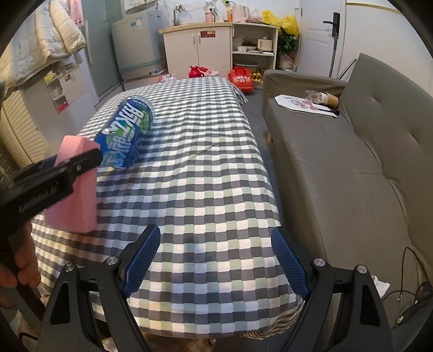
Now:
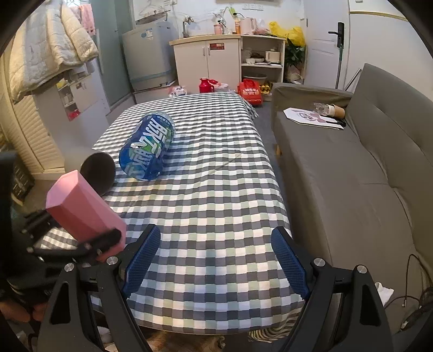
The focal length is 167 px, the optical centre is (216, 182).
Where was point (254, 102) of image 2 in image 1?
[245, 89]
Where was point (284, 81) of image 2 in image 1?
[276, 69]
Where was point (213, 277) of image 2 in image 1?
[191, 275]
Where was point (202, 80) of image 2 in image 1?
[192, 68]
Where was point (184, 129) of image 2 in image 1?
[167, 114]
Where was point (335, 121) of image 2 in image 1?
[329, 109]
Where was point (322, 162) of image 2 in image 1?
[314, 150]
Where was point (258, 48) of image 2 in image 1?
[250, 36]
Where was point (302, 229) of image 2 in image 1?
[293, 218]
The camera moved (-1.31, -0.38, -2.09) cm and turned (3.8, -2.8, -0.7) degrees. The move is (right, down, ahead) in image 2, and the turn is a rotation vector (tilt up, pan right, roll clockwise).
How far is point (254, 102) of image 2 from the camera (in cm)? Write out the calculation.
Match in image 1: (245, 89)
Lens distortion: too large to triangulate
Depth ≈ 156.3 cm
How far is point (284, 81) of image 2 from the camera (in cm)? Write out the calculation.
Match in image 1: (276, 69)
Lens distortion: too large to triangulate
Depth ≈ 169.2 cm
